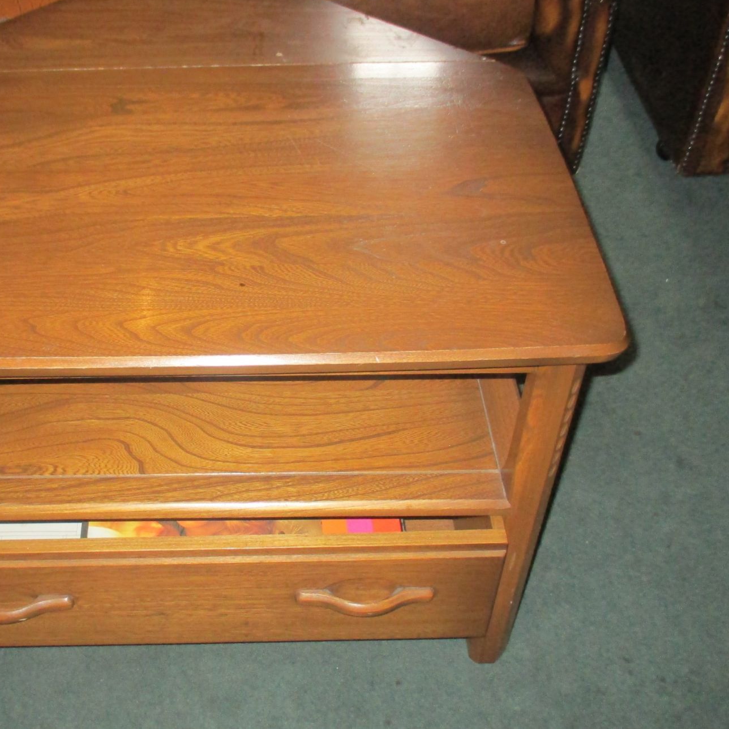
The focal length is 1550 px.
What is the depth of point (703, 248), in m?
2.440
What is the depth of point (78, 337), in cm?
161.2
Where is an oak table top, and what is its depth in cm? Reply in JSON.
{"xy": [177, 204], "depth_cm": 177.5}
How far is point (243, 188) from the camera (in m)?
1.788
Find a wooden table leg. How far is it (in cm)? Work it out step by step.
Pixel: (529, 489)
Edges: (490, 661), (557, 367)
Span in the image = √((557 - 490)² + (661 - 367)²) = 302 px
True span ≈ 33.1 cm
Distance from the camera = focal length · true span / span in the image = 1550 · 33.1 / 302 = 169.9 cm
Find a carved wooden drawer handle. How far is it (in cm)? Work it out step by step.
Pixel: (364, 608)
Edges: (296, 602), (432, 599)
Span in the image = √((432 - 296)² + (602 - 599)²) = 136 px
True span ≈ 15.7 cm
Distance from the camera = focal length · true span / span in the image = 1550 · 15.7 / 136 = 178.9 cm
